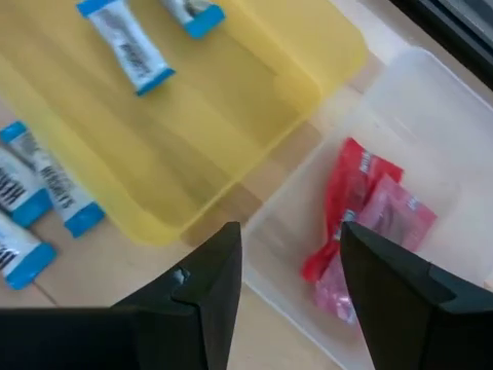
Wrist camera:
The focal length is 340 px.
Cutting the print down the middle and keeping only the right piece, would you still have most of the white bin located at (424,123)? Yes
If this photo were rotated 90 degrees clockwise, would the yellow tray located at (157,149) end up nearer the bottom or top? Top
If the white bin located at (424,123) were dragged vertically to the bottom of the photo, would the bottom-left quarter contain it? No
If the arm reached for the image centre instead of the yellow tray located at (157,149), which way would it need to shift to reach the yellow tray located at (157,149), right or left? Left
